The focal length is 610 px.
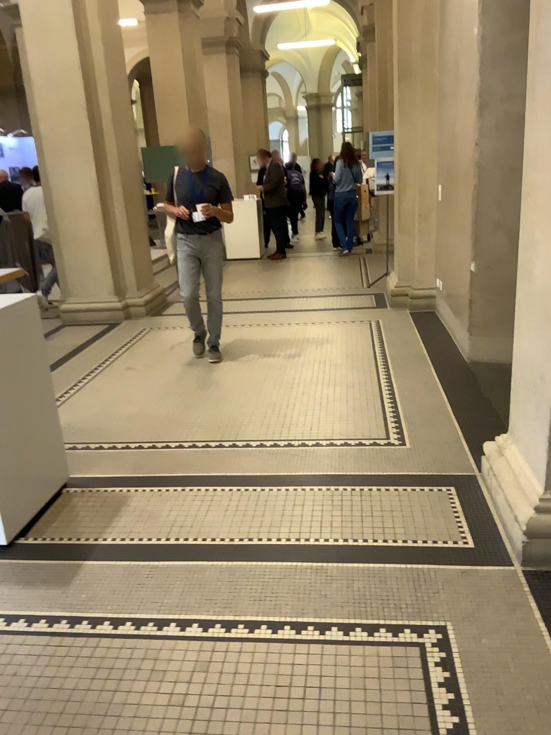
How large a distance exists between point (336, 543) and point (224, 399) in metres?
1.81

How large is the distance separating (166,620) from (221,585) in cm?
26

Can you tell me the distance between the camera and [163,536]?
2650 millimetres

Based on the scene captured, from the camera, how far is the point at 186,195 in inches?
186

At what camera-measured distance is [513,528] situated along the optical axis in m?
2.37

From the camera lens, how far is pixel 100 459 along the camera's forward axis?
134 inches

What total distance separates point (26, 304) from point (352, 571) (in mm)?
1872

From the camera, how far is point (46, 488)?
2953 mm

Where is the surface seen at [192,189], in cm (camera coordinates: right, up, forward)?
(-65, 135, 472)

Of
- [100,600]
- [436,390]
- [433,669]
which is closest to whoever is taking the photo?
[433,669]

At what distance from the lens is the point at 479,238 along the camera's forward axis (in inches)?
173

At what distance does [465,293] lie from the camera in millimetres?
4691

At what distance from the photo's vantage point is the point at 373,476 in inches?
120

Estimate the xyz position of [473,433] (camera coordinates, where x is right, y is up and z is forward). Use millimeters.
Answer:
(1118, -387, 3479)

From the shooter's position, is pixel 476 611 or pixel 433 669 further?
pixel 476 611

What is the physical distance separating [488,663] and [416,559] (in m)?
0.54

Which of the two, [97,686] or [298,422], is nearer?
[97,686]

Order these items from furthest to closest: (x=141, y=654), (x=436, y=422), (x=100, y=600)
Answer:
1. (x=436, y=422)
2. (x=100, y=600)
3. (x=141, y=654)

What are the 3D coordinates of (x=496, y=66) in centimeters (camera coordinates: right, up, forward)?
(146, 199, 407)

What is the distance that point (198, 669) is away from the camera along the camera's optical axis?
6.33 ft

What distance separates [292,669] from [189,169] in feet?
12.5

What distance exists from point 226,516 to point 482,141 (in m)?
3.10

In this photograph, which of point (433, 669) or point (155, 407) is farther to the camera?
point (155, 407)
